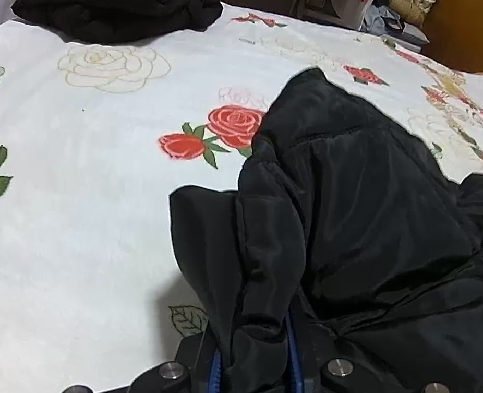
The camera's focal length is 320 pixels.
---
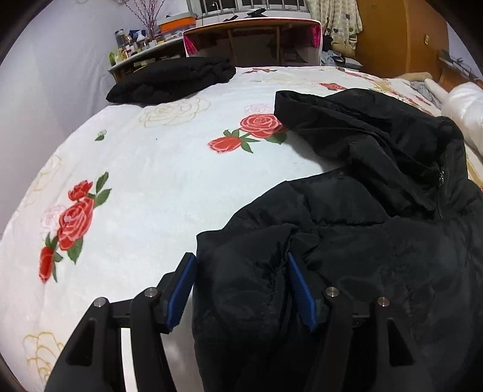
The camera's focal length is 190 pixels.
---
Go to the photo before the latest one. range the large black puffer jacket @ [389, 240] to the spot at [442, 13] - 190 cm
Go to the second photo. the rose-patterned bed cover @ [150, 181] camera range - 22 cm
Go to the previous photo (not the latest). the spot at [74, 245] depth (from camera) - 22 cm
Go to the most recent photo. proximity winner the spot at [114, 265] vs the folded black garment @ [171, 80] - the spot at [114, 265]
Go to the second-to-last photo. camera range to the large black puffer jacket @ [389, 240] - 13 cm
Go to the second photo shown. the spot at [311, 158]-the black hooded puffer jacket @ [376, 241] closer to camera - the black hooded puffer jacket @ [376, 241]
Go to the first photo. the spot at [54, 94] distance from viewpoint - 35 cm
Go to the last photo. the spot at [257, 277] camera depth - 10 cm
